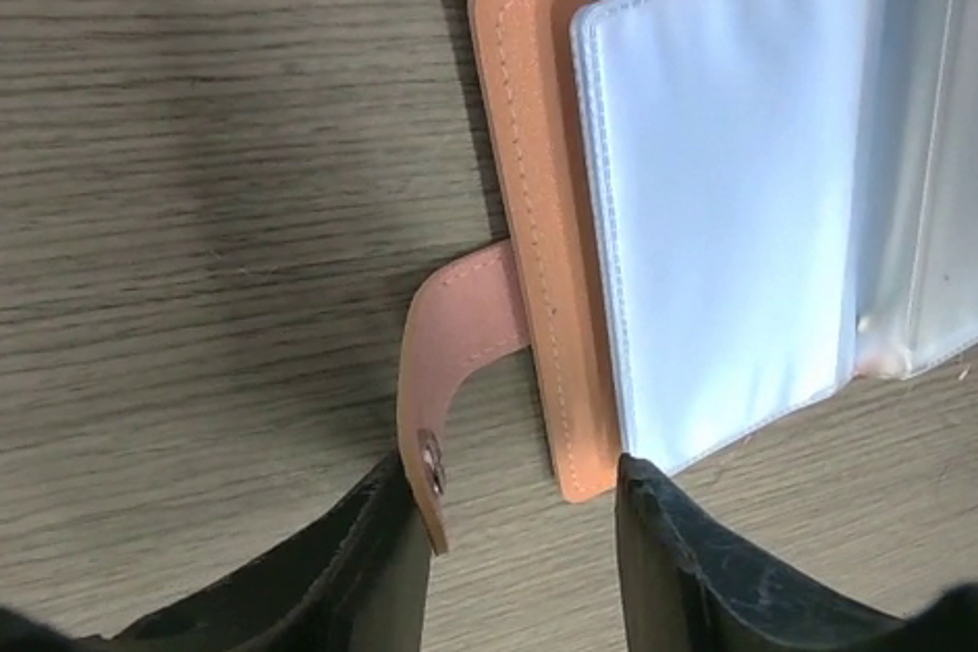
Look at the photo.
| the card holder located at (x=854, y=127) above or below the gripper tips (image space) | above |
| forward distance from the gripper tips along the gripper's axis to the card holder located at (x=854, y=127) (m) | 0.042 |
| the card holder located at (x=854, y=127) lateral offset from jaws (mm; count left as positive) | -59 |
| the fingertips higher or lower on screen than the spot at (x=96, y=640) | higher |
